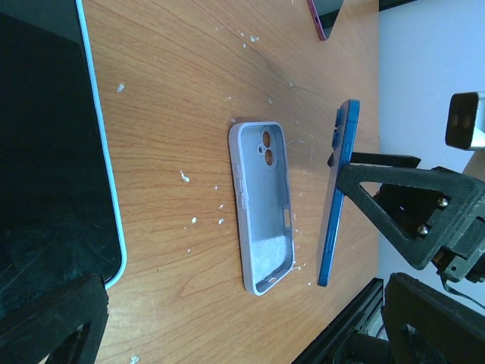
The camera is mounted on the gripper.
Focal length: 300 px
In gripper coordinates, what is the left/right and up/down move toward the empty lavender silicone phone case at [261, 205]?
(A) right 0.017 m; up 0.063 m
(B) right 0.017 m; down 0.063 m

(B) right 0.017 m; down 0.063 m

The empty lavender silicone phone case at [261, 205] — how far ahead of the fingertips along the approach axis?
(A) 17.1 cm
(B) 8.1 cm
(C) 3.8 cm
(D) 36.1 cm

(A) 17.1 cm

